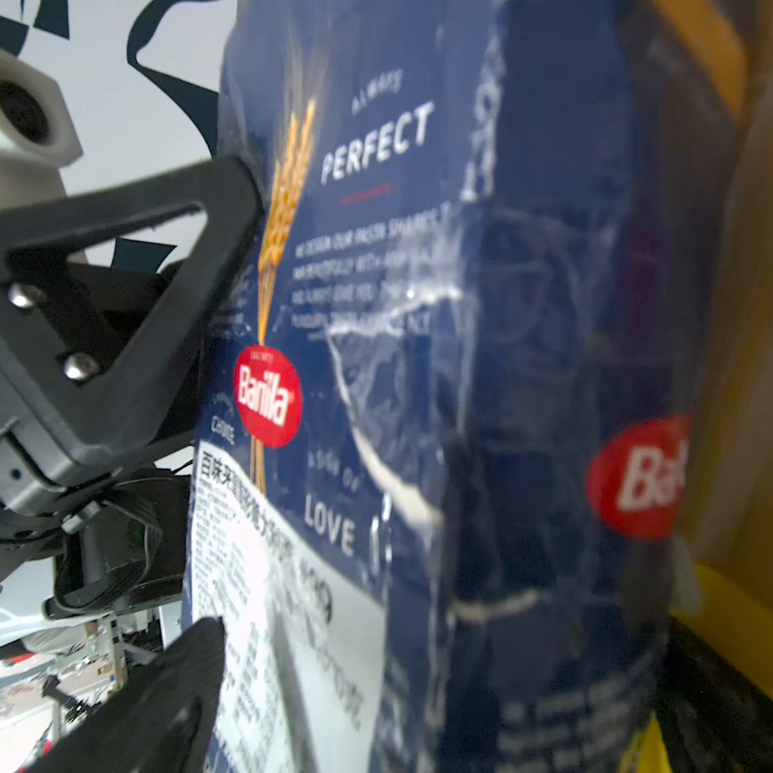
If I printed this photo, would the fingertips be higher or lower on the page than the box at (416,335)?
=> lower
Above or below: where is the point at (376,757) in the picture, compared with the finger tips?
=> below
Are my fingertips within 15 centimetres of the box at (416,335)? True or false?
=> true
